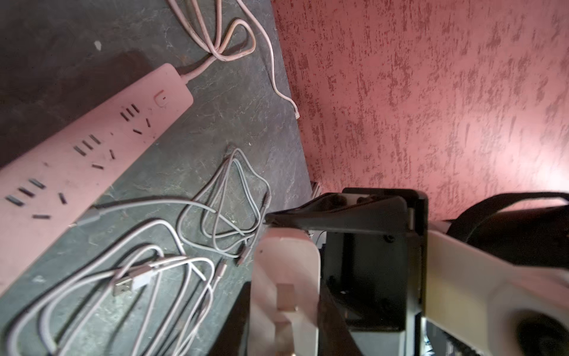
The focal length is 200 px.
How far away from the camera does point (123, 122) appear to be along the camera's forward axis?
173 mm

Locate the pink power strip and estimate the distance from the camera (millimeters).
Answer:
(86, 154), 150 millimeters

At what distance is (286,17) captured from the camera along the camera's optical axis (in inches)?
22.65

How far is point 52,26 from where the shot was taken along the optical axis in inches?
6.09

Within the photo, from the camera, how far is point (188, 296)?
0.243 m

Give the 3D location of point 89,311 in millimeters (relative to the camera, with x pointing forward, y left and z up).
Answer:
(160, 155, -101)

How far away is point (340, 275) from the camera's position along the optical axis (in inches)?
6.18

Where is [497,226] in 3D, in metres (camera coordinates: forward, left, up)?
(0.142, -0.153, -0.033)

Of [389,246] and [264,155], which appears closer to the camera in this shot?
[389,246]

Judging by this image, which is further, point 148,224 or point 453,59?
point 453,59

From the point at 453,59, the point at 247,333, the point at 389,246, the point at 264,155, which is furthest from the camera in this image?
the point at 453,59

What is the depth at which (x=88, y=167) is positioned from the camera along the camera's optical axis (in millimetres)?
151

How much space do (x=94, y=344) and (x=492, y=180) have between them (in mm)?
863

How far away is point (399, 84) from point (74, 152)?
65.9 centimetres

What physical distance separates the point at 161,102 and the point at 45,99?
7.8 centimetres

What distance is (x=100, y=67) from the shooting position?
0.597 ft

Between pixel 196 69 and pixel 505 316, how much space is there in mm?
340

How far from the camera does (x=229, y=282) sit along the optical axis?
31.0 centimetres
